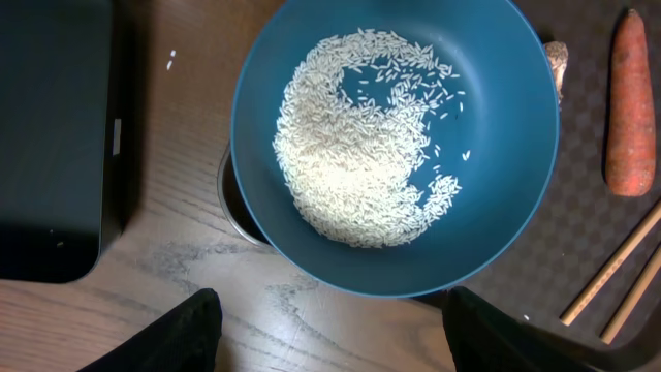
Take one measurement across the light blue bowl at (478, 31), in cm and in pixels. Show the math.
Real size ≈ 19.9 cm
Opposite edges: (231, 148), (556, 148)
Size in the image = 556 - 231 = 325 px
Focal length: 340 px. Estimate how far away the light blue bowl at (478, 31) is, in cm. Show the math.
Depth = focal length × real size / size in the image = 340 × 19.9 / 325 = 20.8 cm
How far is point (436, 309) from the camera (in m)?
0.280
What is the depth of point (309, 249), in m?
0.221
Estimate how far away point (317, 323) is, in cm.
27.2
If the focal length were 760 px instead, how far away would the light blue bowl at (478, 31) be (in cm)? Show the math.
Depth = focal length × real size / size in the image = 760 × 19.9 / 325 = 46.5 cm
